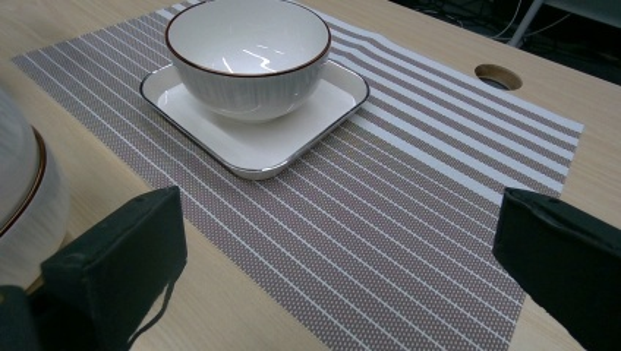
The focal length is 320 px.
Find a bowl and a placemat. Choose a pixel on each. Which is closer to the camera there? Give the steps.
Bowl: at (216, 32), depth ≈ 25.5 cm
Placemat: at (359, 234), depth ≈ 20.4 cm
Compare the depths: 20.4 < 25.5
Closer to the camera: placemat
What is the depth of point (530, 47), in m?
1.755
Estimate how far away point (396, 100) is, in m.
0.299
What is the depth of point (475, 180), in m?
0.241
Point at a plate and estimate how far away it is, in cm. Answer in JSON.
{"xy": [255, 149], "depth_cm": 24.2}
